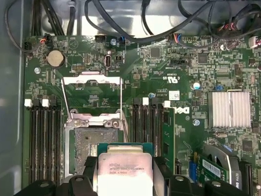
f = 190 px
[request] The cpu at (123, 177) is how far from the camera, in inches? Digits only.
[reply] 5.9
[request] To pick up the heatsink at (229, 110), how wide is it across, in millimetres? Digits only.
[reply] 48
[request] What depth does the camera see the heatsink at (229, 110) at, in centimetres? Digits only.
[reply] 22.5
